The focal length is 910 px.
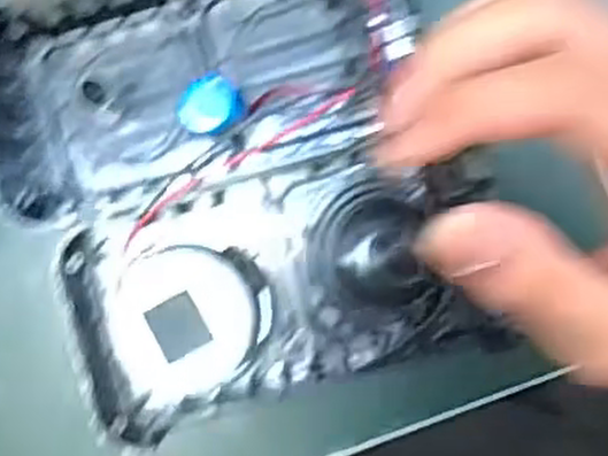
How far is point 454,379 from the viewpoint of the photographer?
0.39 meters

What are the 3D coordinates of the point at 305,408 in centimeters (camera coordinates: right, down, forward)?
(0.0, 7.7, 39.9)

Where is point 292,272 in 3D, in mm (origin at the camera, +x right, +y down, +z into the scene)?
(-5, 19, 395)

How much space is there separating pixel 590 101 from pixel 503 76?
21 millimetres

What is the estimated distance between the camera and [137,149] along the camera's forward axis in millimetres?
394

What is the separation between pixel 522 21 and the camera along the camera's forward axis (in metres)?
0.23

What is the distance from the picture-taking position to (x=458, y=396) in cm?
39.6

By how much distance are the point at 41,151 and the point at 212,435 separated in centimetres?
14.5

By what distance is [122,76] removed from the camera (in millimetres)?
390

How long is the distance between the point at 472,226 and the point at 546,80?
39 mm

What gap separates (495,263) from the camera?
0.22 metres

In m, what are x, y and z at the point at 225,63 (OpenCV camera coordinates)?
(-0.035, -0.072, 0.393)

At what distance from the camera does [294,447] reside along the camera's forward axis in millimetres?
402

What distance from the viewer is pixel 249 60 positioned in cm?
39.2

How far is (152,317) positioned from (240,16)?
135 mm

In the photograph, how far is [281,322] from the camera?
0.39 metres
